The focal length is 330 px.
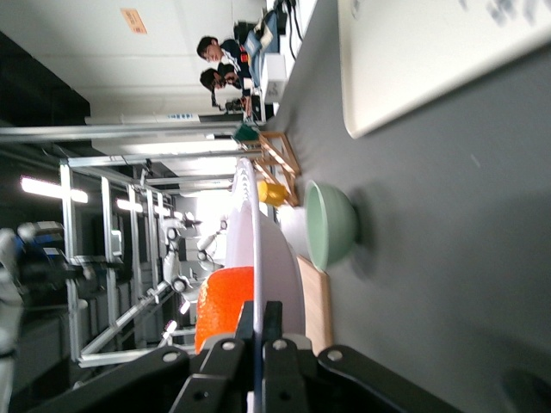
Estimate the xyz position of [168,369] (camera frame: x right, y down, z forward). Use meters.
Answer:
(-0.035, 0.051, 0.104)

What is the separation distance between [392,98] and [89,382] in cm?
34.7

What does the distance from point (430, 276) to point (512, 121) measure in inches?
5.99

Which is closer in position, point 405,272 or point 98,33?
point 405,272

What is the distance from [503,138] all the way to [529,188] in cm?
3.7

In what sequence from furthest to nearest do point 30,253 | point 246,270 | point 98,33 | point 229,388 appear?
point 98,33, point 30,253, point 246,270, point 229,388

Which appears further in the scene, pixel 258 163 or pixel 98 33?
pixel 98 33

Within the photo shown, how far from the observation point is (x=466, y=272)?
0.829ft

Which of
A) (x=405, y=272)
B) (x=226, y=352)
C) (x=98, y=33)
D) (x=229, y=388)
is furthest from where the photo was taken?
(x=98, y=33)

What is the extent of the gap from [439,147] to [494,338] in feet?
0.490

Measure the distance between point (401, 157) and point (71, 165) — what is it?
216.8 centimetres

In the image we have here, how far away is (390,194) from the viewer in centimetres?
37.1

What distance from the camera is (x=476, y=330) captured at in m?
0.245

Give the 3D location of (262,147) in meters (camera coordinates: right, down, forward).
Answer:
(-0.055, -0.203, 1.126)

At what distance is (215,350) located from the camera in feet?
0.381

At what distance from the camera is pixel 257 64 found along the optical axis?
4.097ft

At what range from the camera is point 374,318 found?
0.439 meters

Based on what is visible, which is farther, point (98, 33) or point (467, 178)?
point (98, 33)

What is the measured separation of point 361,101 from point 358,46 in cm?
7.1

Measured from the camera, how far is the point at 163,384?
10.3 centimetres

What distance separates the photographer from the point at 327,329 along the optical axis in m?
0.663

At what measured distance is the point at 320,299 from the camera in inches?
26.66

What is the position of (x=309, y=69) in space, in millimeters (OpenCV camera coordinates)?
(67, -299, 717)
